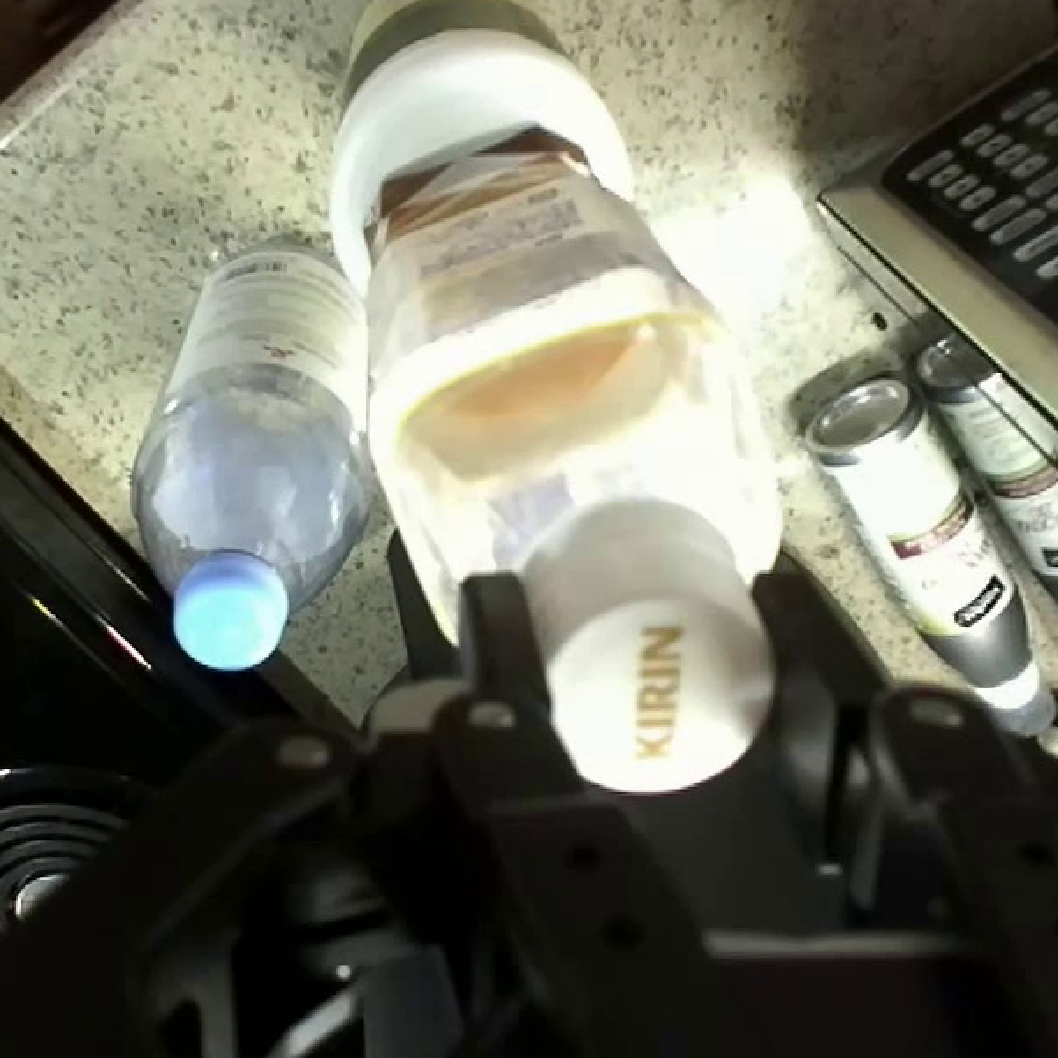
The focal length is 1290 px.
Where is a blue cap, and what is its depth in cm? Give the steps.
Position in the image: (231, 599)
Edge pixels: (230, 553), (230, 669)
Size in the image = 669 − 553 = 116 px
Real size ≈ 3.3 cm
Depth = focal length × real size / size in the image = 1290 × 3.3 / 116 = 36.7 cm
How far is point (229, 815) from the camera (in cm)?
11.0
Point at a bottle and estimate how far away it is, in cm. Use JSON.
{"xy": [254, 484], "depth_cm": 40.2}
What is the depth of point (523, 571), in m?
0.176
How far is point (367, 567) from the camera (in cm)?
65.4
